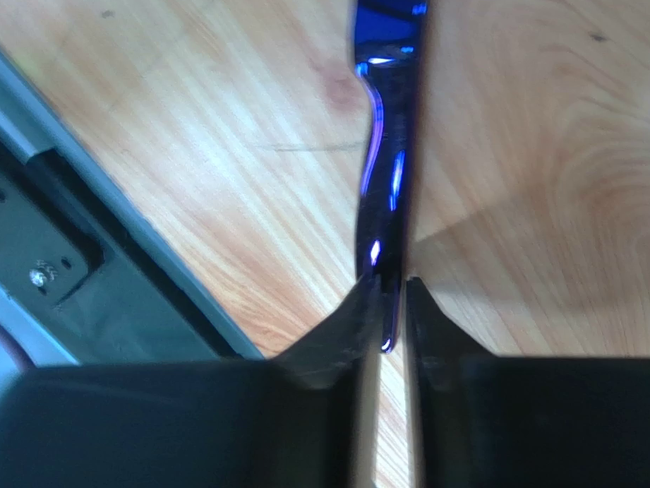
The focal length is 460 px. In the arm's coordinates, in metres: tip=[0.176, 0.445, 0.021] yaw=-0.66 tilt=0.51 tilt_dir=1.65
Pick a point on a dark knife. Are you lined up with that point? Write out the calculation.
Dark knife: at (391, 8)
Where the gripper would land: (393, 281)
Gap right in the picture ≈ -0.001 m
Gap up in the picture ≈ 0.081 m
Picture right, in the arm's axes = (cos(yaw), sin(yaw)) = (cos(-0.66), sin(-0.66)) = (0.790, -0.613)
Picture up, in the arm's axes = (-sin(yaw), cos(yaw)) = (0.613, 0.790)
Move = gap right · picture right + gap up · picture up = -0.001 · (0.790, -0.613) + 0.081 · (0.613, 0.790) = (0.049, 0.065) m
New position = tip + move = (0.176, 0.445) + (0.049, 0.065) = (0.225, 0.510) m
Distance to move = √(0.049² + 0.065²) = 0.081 m
Lined up (within 0.02 m)? 0.081 ≥ 0.02, so no
